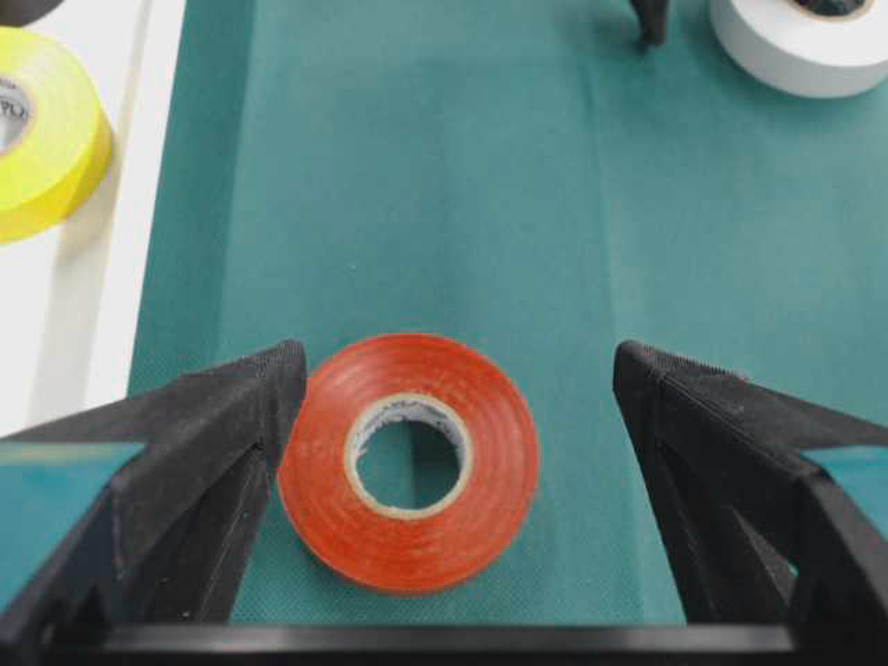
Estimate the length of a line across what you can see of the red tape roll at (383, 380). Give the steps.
Actual size ≈ 7.2 cm
Edges: (371, 587), (453, 341)
Size in the image = √((453 − 371)² + (587 − 341)²) = 259 px
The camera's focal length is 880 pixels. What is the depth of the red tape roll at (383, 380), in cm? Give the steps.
Depth = focal length × actual size / size in the image = 880 × 7.2 / 259 = 24.5 cm
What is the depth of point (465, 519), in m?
0.235
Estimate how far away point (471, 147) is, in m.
0.309
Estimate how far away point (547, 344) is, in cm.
28.0
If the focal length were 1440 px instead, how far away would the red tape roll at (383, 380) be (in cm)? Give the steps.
Depth = focal length × actual size / size in the image = 1440 × 7.2 / 259 = 40.0 cm
